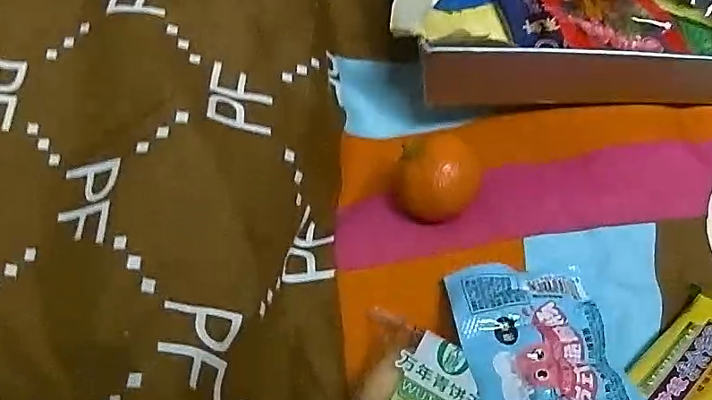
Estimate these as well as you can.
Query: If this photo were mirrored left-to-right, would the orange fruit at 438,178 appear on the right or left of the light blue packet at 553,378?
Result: right
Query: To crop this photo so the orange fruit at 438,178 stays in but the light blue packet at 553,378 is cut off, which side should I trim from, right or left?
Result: right
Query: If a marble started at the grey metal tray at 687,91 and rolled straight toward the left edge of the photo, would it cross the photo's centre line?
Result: yes
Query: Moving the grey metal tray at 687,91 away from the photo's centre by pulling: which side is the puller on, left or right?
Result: right
